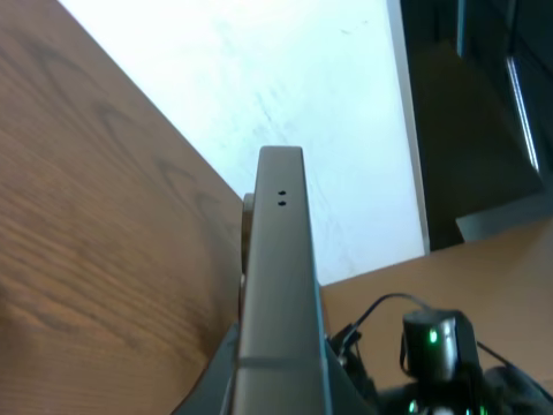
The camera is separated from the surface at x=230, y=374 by 6.8 cm.
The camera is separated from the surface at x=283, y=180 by 11.3 cm.
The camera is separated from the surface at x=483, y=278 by 104.4 cm.
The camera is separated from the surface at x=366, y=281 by 118.6 cm.
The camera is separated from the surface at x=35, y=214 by 30.9 cm.
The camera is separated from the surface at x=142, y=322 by 38.9 cm.
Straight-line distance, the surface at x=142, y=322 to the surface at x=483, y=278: 98.1 cm.
